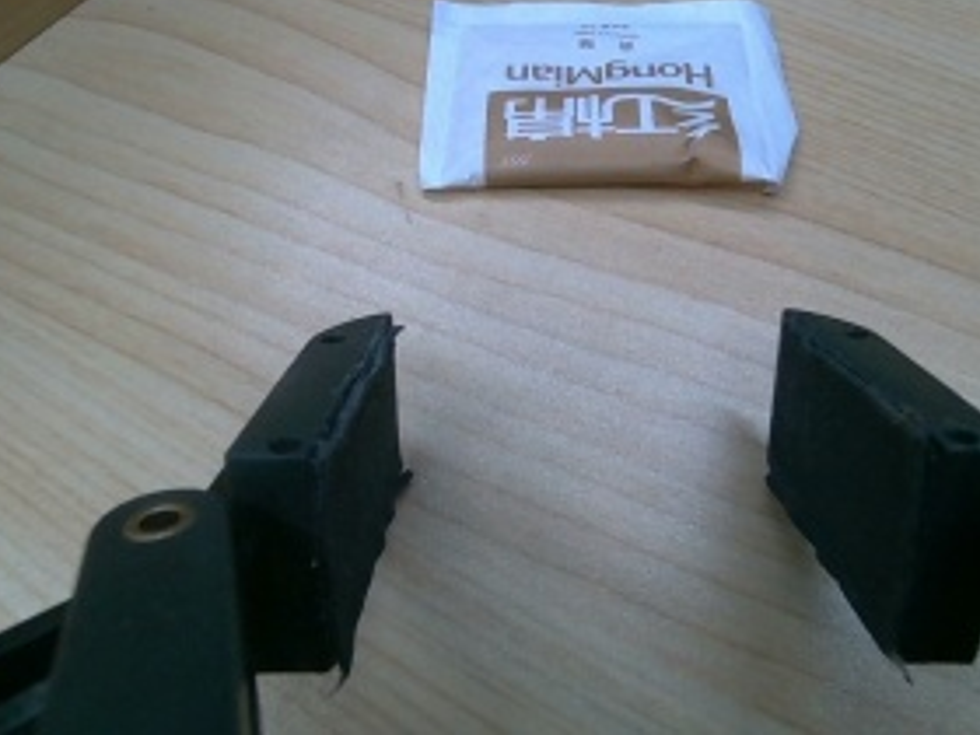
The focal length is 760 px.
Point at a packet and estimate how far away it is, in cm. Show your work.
Position in the image: (589, 96)
Edge pixels: (428, 94), (785, 94)
Apparent size = 785 - 428 = 357 px
Actual size: about 6.7 cm
Depth = focal length * actual size / apparent size = 760 * 6.7 / 357 = 14.3 cm
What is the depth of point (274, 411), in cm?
7.1
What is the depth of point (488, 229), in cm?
13.1
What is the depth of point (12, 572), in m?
0.101
